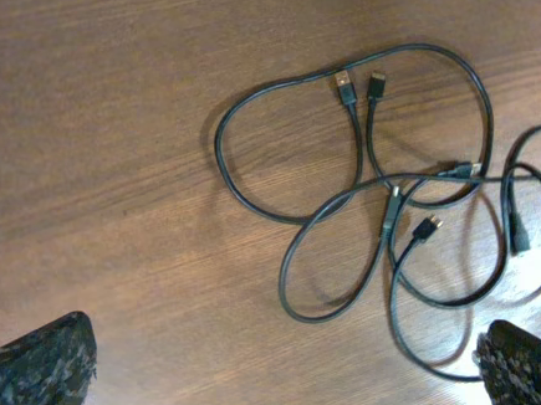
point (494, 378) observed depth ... 9 cm.
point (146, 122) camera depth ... 37 cm.
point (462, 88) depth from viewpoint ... 40 cm.
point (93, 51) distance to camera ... 37 cm.
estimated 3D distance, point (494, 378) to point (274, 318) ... 30 cm.
